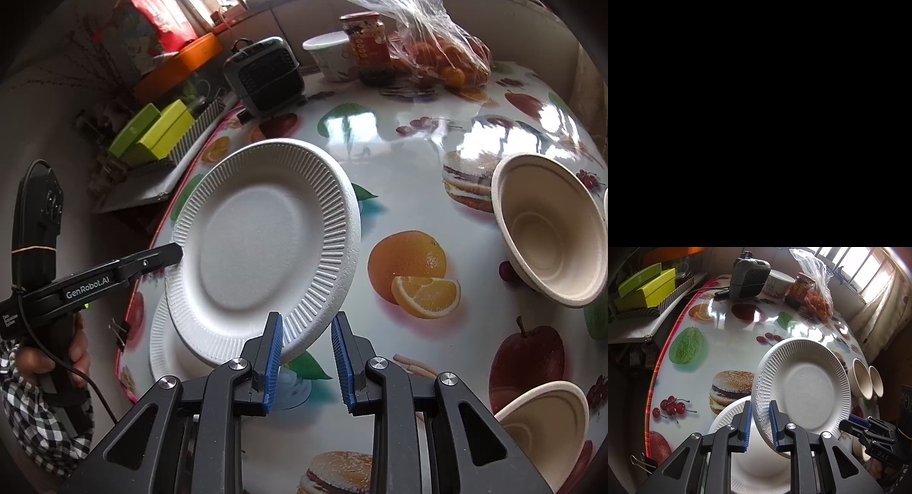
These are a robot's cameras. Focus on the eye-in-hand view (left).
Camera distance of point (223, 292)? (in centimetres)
16.3 centimetres

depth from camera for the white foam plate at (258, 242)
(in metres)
0.161 metres

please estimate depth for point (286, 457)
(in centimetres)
14.0 centimetres

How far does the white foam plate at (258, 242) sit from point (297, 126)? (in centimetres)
24.0 centimetres

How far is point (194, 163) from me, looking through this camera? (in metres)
0.392 metres

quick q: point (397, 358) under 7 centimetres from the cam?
No

